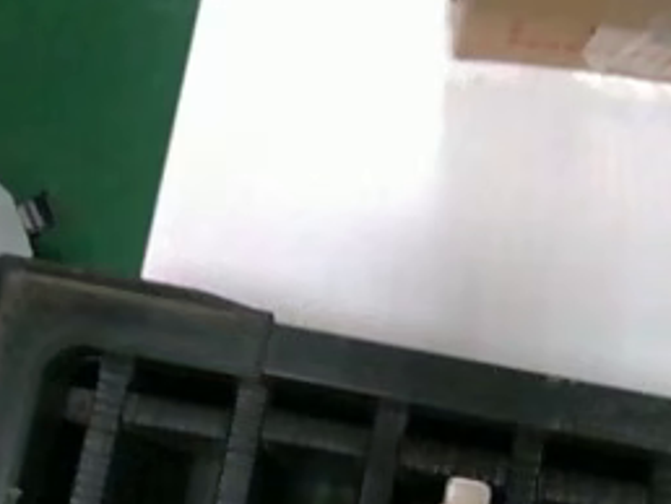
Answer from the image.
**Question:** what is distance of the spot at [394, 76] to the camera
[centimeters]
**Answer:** Somewhere near 45.2 centimeters.

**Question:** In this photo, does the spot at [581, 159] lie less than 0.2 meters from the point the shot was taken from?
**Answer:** No.

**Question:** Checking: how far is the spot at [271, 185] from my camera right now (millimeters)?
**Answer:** 439 millimeters from the camera.

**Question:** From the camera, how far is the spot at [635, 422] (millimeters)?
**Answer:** I'd estimate 257 millimeters.

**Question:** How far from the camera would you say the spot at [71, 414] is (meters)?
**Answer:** Somewhere near 0.274 meters.

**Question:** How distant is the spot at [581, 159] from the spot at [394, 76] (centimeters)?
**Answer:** Roughly 8.8 centimeters in a straight line.

